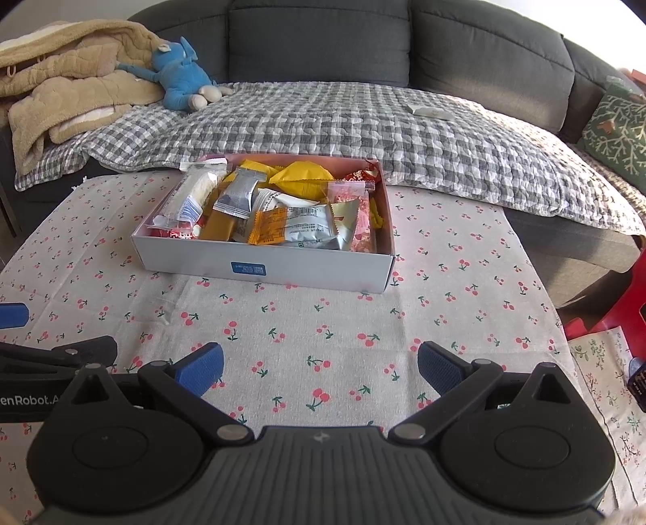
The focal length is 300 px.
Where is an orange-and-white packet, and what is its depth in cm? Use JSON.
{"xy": [310, 226], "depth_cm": 24.3}
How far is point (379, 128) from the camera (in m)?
0.415
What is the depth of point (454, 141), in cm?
40.3
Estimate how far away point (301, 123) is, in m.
0.438
